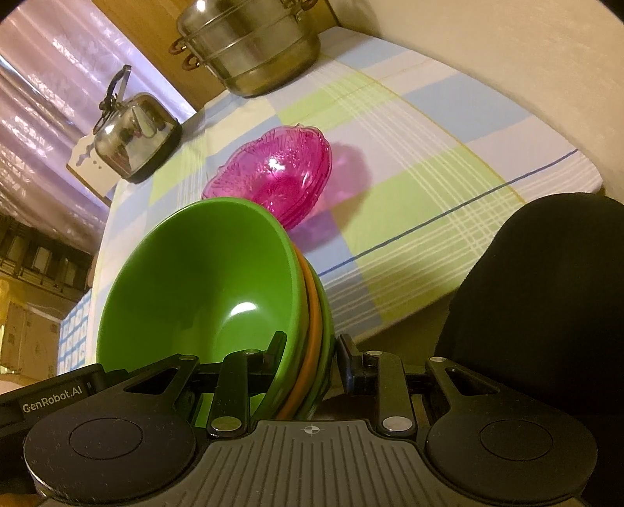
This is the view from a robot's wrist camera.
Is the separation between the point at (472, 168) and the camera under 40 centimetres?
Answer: Yes
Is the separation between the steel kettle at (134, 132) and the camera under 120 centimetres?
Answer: Yes
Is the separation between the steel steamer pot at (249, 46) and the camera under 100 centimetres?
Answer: Yes
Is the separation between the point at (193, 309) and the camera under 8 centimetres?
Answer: No
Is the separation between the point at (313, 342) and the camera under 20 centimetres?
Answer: Yes
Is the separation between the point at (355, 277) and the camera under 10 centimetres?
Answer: No
